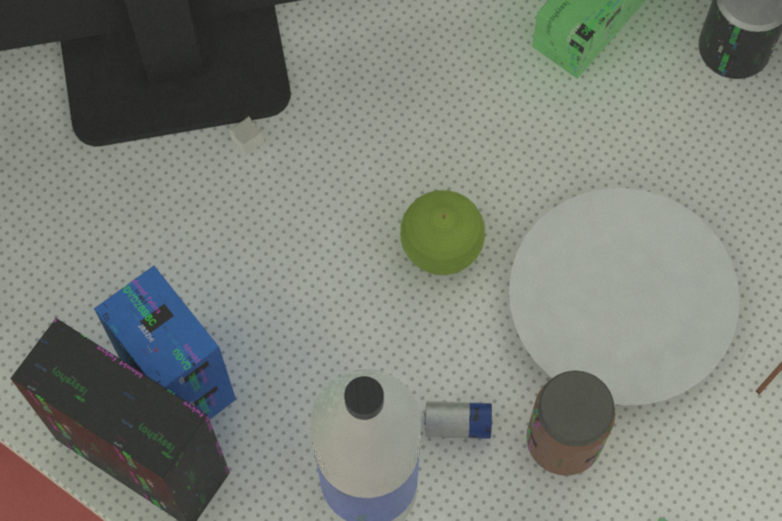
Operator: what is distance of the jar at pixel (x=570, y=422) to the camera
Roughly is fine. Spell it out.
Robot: five feet
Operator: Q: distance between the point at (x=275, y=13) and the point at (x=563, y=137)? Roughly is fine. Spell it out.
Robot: one foot
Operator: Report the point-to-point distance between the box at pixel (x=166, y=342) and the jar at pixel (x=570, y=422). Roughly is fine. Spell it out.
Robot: one foot
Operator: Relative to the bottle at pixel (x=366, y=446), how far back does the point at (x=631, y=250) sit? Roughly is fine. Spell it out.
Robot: one foot
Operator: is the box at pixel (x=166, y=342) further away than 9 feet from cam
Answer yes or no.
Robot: no
